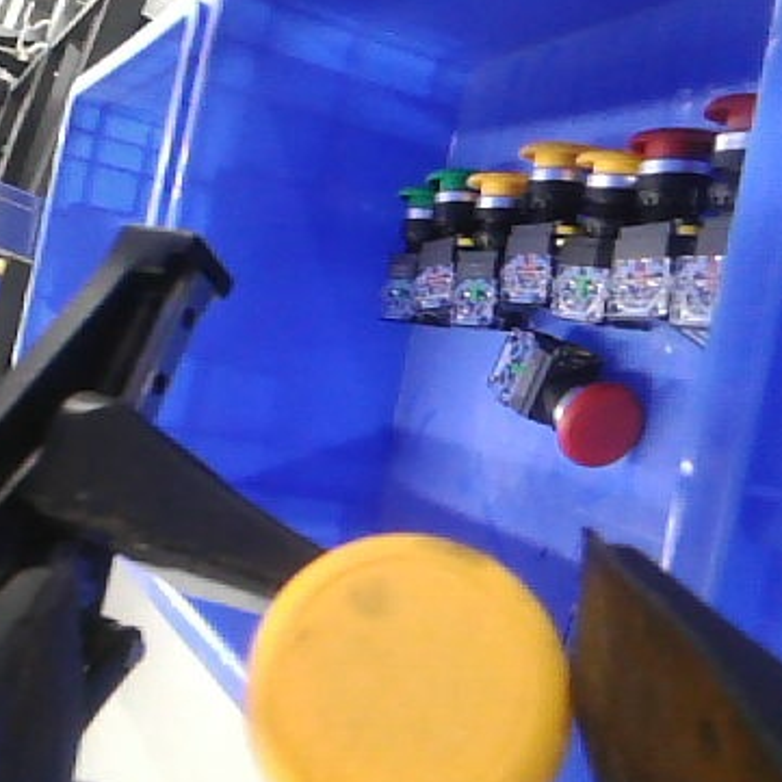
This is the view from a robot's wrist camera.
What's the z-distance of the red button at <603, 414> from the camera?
Depth: 44.0cm.

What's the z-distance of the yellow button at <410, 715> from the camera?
Depth: 11.2cm.

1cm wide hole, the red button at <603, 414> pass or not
no

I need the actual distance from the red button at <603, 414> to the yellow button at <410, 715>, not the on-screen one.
It comes to 34.7cm.

